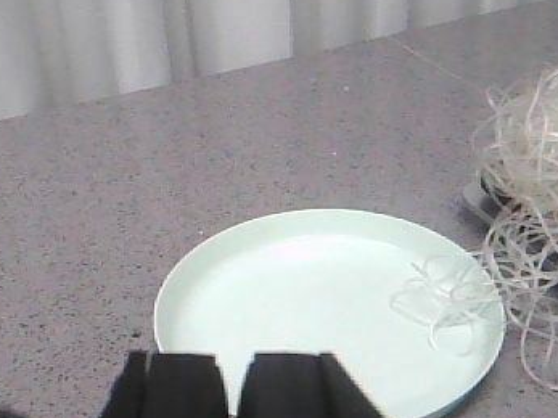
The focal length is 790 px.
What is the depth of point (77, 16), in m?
0.72
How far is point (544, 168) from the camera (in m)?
0.42
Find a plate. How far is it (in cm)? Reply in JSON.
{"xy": [306, 280], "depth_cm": 46.9}
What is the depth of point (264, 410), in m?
0.10
